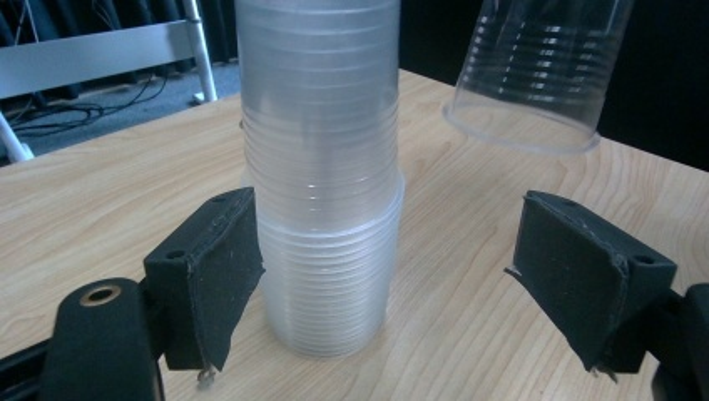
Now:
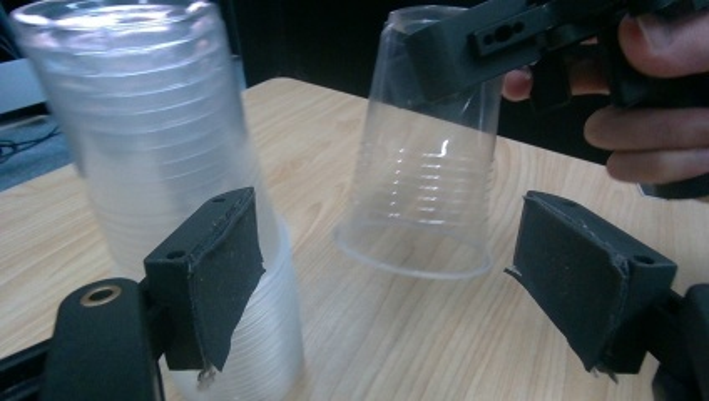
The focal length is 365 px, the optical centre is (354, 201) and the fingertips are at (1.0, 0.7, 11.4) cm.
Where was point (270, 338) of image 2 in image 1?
[357, 293]
